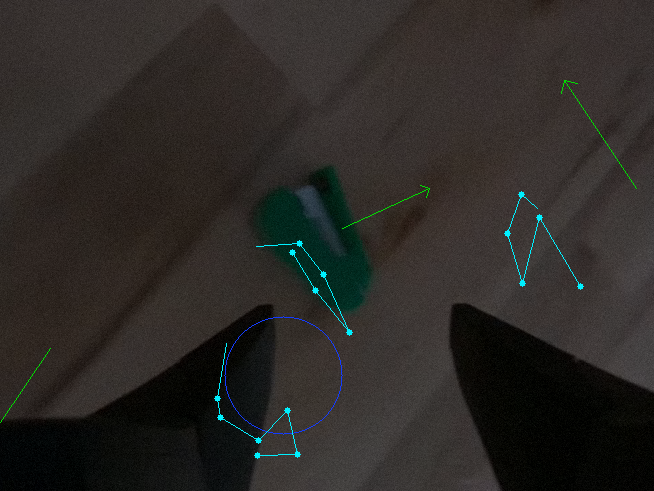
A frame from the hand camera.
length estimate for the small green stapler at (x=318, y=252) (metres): 0.036
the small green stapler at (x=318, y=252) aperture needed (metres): 0.022
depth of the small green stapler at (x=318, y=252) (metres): 0.120
